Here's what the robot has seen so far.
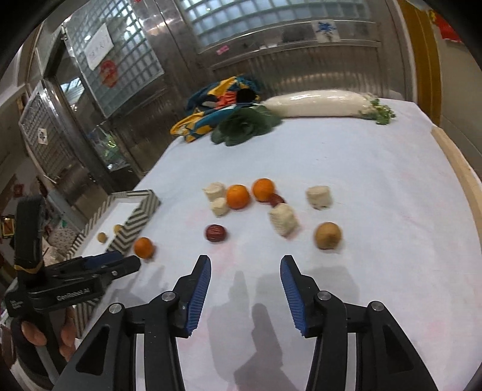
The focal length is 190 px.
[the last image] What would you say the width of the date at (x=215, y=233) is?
2.9 centimetres.
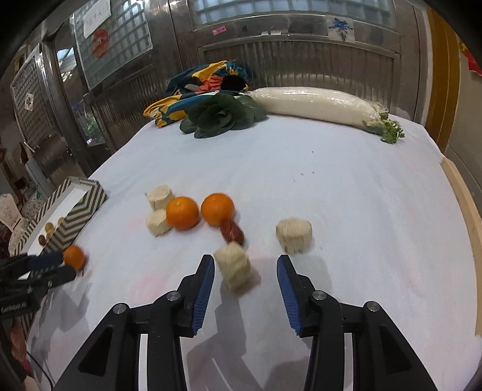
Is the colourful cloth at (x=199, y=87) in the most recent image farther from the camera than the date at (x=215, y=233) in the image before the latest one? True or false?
True.
